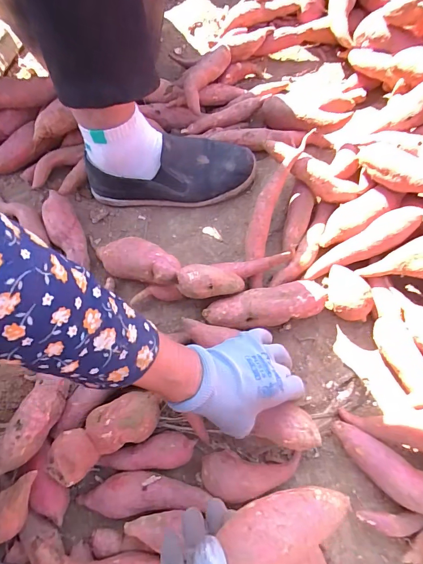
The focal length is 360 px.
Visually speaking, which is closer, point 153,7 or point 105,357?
point 105,357

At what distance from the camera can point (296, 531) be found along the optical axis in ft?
0.81

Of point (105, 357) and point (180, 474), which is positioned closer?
point (105, 357)

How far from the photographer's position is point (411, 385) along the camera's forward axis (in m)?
0.39

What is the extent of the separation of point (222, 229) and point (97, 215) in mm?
187

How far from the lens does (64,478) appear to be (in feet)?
1.15

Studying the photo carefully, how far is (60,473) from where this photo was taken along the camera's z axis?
0.35m

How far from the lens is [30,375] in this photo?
1.425ft

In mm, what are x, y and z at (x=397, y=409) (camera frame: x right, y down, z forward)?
(208, 143, 405)

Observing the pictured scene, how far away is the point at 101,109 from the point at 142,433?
34.9 centimetres

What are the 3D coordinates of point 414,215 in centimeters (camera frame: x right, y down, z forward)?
(22.8, -7.4, 40.7)

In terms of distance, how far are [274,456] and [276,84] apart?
23.16 inches

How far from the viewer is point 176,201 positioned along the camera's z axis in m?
0.53

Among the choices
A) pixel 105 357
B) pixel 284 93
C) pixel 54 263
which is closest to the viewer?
pixel 54 263

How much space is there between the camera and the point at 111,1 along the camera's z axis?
394 millimetres

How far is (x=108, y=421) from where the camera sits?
1.195 feet

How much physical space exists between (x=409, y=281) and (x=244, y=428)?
0.30 metres

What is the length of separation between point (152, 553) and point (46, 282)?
11.89 inches

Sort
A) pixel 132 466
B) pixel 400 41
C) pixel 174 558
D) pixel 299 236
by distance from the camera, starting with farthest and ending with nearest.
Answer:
pixel 400 41, pixel 299 236, pixel 132 466, pixel 174 558

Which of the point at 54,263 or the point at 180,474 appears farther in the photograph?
the point at 180,474

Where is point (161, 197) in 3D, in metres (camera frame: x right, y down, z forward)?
(-0.072, -0.120, 0.516)

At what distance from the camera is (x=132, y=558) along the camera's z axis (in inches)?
13.43

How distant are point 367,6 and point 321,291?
0.54m
